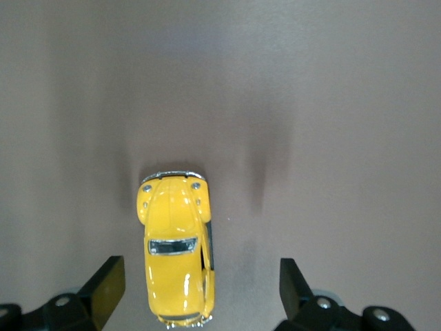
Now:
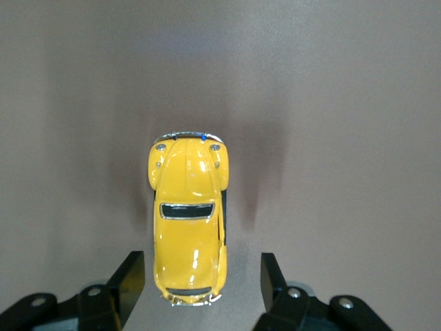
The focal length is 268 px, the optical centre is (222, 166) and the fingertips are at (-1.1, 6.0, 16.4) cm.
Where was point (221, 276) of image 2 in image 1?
[209, 300]
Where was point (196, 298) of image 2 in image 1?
[188, 321]
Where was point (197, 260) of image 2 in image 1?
[184, 289]
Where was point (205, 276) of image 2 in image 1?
[192, 303]
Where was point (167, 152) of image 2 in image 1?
[152, 192]
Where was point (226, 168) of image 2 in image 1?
[207, 202]
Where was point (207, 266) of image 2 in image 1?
[194, 294]
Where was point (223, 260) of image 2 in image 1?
[210, 285]
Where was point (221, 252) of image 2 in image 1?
[207, 279]
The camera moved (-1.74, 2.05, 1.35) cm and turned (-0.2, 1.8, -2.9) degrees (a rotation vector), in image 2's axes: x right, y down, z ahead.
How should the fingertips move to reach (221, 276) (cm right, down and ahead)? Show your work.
Match in image 1: (209, 300)
Lens distortion: small
With the camera's turn undone = (209, 300) rotated by (0.2, -1.8, 2.9) degrees = (194, 298)
Disparity in x = 194 − 221 = -27 px
Pixels from centre = 194 − 222 = -28 px
Depth = (focal length × move right − pixels from centre × move ahead) ÷ disparity = (268 × (-1.74) − (-28) × 1.35) ÷ (-27) = (-466.32 − (-37.8)) ÷ (-27) = -428.52 ÷ (-27) = 15.9 cm
Right of the camera = (x − centre x) × depth ÷ focal length = (221 − 222) × 15.9 ÷ 268 = -0.1 cm
Down from the camera = (y − centre y) × depth ÷ focal length = (276 − 166) × 15.9 ÷ 268 = 6.5 cm
Offset = (right, down, depth) − fingertips = (-0.1, 6.5, 15.9) − (-1.1, 6.0, 16.4) = (1.0, 0.5, -0.5) cm
Between the fingers? yes
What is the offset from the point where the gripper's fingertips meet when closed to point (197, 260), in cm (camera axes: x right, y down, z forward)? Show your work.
Match in image 1: (184, 289)
Lens distortion: small
With the camera's turn undone = (184, 289) rotated by (0.2, -1.8, 2.9) degrees = (169, 286)
Disparity in x = 169 − 197 = -28 px
Pixels from centre = 169 − 222 = -53 px
Depth = (focal length × move right − pixels from centre × move ahead) ÷ disparity = (268 × (-1.74) − (-53) × 1.35) ÷ (-28) = (-466.32 − (-71.55)) ÷ (-28) = -394.77 ÷ (-28) = 14.1 cm
Right of the camera = (x − centre x) × depth ÷ focal length = (197 − 222) × 14.1 ÷ 268 = -1.3 cm
Down from the camera = (y − centre y) × depth ÷ focal length = (260 − 166) × 14.1 ÷ 268 = 4.9 cm
Offset = (right, down, depth) − fingertips = (-1.3, 4.9, 14.1) − (-1.1, 6.0, 16.4) = (-0.2, -1.1, -2.3) cm
Between the fingers? maybe
